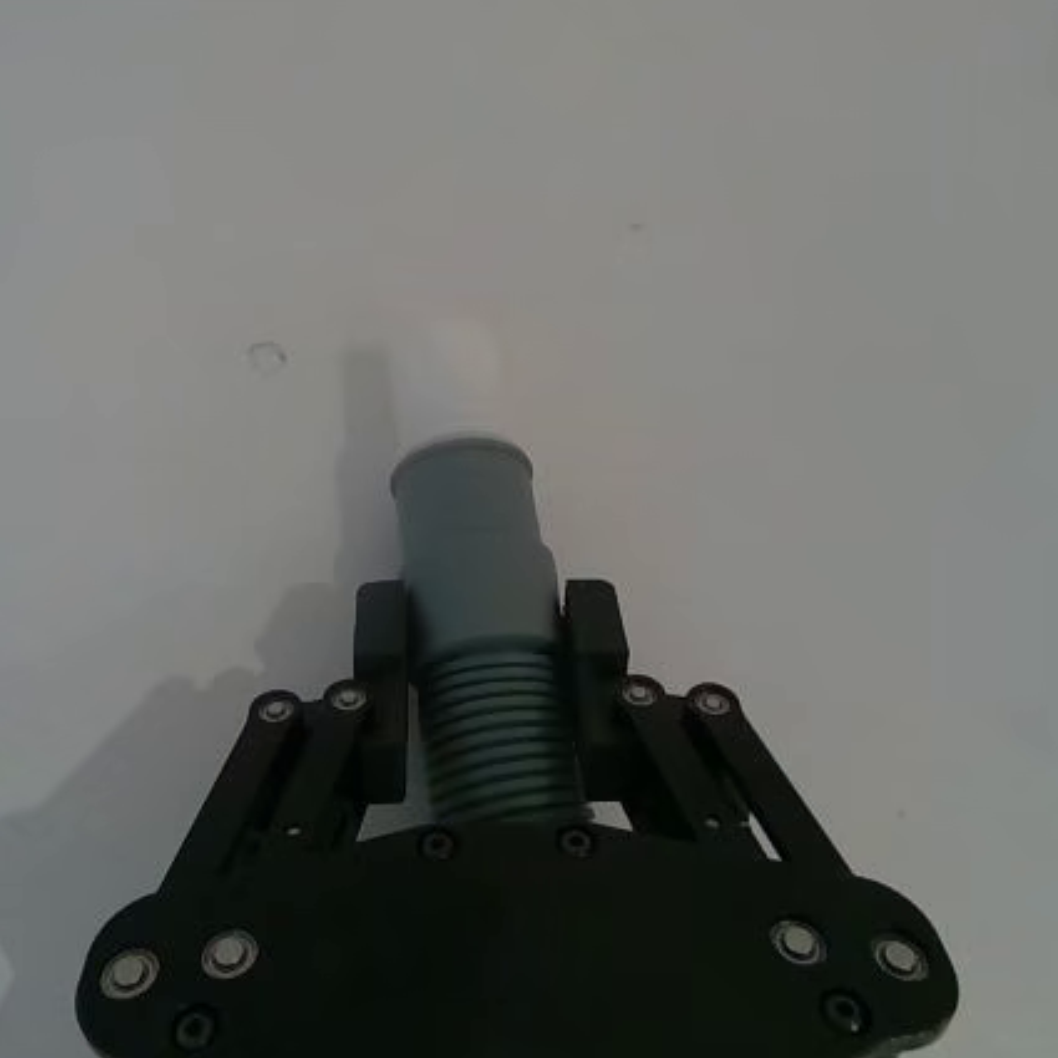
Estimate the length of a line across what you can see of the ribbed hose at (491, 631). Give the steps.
Actual size ≈ 2.3 cm
Endpoints: (414, 641), (558, 624)
Apparent size = √((558 − 414)² + (641 − 624)²) = 145 px
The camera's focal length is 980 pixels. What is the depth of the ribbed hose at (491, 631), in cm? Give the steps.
Distance = focal length × actual size / apparent size = 980 × 2.3 / 145 = 15.5 cm
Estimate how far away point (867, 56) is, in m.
0.263
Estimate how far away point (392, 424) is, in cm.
18.2
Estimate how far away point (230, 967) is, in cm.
9.5
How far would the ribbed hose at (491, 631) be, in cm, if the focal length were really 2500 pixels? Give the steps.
Distance = focal length × actual size / apparent size = 2500 × 2.3 / 145 = 39.7 cm
